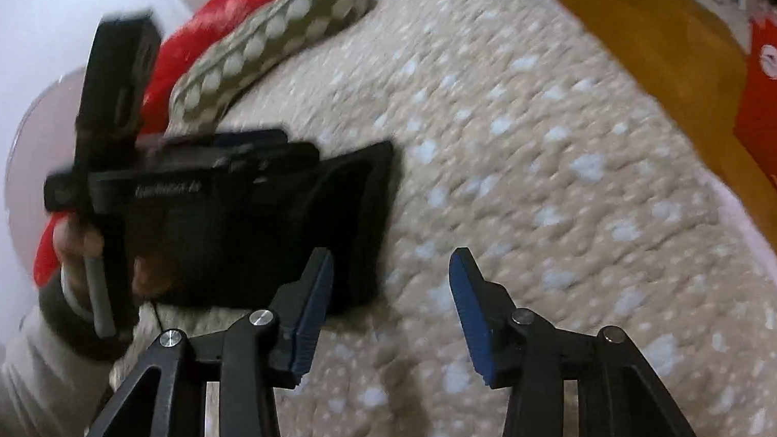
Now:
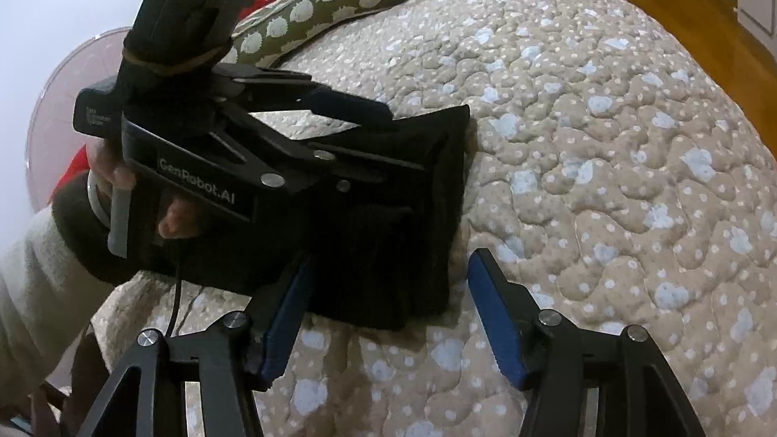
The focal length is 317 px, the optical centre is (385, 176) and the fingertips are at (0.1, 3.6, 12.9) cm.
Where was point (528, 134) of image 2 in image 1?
[441, 159]
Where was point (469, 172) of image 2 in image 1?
[395, 194]
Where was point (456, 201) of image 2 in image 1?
[385, 218]
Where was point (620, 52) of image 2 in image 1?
[526, 72]
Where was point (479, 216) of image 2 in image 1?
[402, 227]
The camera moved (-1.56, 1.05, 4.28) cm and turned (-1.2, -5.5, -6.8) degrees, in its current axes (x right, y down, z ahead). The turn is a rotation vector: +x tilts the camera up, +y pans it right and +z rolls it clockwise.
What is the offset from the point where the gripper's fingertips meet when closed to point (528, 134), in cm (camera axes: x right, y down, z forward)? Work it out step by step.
In image 1: (441, 159)
Lens distortion: too large to triangulate
Depth ~ 13.8 cm
Right of the camera ~ 6.8 cm
Down from the camera ~ -2.0 cm
Offset = (right, down, depth) - fingertips = (6.8, -2.0, 13.8) - (0.1, 3.6, 12.9) = (6.7, -5.6, 0.9) cm
Between the fingers? no
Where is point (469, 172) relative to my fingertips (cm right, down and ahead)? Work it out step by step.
In image 1: (395, 194)
Lens distortion: small
Corrected for the turn = (395, 194) rotated by (1.2, 5.5, 6.8) degrees = (424, 190)
Disparity in x = 424 - 469 = -45 px
Pixels from centre = 424 - 385 = 39 px
Depth = (focal length * move right - pixels from centre * move ahead) / disparity = (317 * (-1.56) - 39 * 4.28) / (-45) = (-494.52 - 166.92) / (-45) = -661.44 / (-45) = 14.7 cm
Right of the camera = (x - centre x) * depth / focal length = (469 - 385) * 14.7 / 317 = 3.9 cm
Down from the camera = (y - centre y) * depth / focal length = (172 - 176) * 14.7 / 317 = -0.2 cm
Offset = (right, down, depth) - fingertips = (3.9, -0.2, 14.7) - (0.1, 3.6, 12.9) = (3.8, -3.8, 1.8) cm
Between the fingers? no
